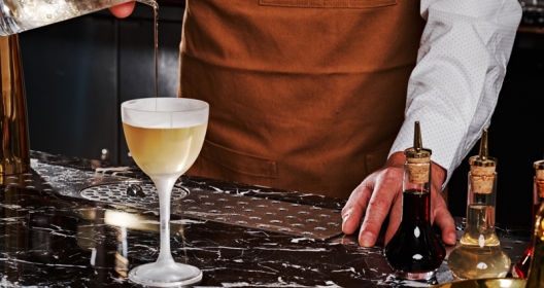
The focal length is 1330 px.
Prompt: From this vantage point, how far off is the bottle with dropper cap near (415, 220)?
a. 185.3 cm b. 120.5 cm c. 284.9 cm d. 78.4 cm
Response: b

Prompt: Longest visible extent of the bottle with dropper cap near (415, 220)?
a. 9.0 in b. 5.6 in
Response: b

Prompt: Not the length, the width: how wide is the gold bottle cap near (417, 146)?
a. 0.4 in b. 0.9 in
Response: b

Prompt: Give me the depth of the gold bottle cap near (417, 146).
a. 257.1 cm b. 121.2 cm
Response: b

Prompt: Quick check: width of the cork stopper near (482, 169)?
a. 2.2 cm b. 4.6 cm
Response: a

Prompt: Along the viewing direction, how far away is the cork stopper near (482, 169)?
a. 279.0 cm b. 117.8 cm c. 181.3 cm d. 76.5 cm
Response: b

